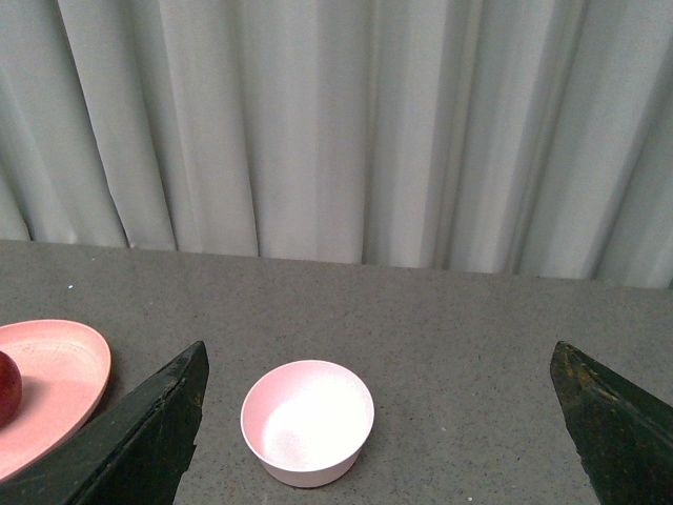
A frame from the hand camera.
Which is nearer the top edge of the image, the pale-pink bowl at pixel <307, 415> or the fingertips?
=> The fingertips
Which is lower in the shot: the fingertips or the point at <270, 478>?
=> The point at <270, 478>
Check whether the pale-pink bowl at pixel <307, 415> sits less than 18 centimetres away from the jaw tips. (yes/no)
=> No
